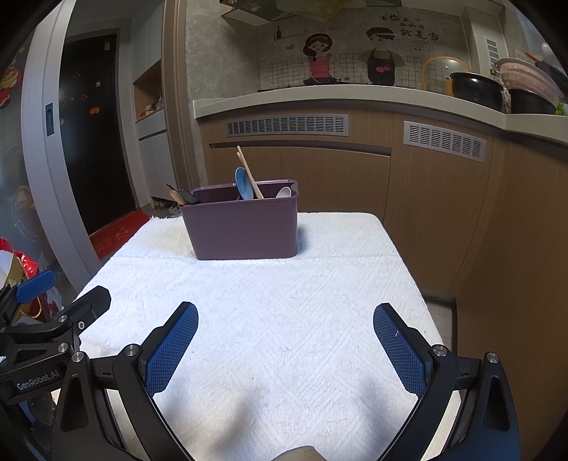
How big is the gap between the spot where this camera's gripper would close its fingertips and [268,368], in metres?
0.118

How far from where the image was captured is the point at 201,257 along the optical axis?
0.362 meters

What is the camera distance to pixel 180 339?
3.40 inches

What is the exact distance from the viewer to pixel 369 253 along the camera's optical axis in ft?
1.158

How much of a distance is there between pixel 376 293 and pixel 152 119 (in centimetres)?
208.6

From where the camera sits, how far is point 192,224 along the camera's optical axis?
327 millimetres

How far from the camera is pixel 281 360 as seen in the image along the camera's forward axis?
0.671 ft

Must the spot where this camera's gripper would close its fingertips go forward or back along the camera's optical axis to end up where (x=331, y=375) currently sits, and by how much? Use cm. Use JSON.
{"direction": "forward", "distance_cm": 5.6}

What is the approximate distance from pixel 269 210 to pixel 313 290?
12.9 cm

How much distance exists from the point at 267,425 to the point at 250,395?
1.42 inches

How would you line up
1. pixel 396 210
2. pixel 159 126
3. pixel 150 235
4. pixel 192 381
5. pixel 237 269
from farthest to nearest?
pixel 159 126 > pixel 396 210 > pixel 150 235 > pixel 237 269 > pixel 192 381

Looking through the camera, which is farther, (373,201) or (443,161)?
(373,201)

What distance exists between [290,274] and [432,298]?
2.744 ft

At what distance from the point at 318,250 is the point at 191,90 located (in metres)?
1.102

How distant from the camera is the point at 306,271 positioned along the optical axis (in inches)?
12.84

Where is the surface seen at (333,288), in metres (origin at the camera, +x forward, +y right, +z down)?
(0.293, 0.067, 0.066)

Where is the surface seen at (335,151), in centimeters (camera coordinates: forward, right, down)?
(73.4, 18.5, -32.4)

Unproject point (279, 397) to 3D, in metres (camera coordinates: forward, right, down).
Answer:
(0.168, -0.004, 0.148)

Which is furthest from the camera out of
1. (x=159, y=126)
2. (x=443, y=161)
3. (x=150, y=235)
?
(x=159, y=126)

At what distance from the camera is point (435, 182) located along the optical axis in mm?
587

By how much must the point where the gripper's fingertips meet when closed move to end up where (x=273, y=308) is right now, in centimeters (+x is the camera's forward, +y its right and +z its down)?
(14.0, -1.5, 5.0)

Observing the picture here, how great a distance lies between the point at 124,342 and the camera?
0.688 ft

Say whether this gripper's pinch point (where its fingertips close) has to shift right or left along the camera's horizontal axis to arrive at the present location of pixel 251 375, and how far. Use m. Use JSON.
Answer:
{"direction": "left", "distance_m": 0.035}

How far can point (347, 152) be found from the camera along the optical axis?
0.713 m

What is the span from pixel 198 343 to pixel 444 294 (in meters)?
0.961

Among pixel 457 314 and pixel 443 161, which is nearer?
pixel 443 161

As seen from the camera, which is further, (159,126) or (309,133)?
(159,126)
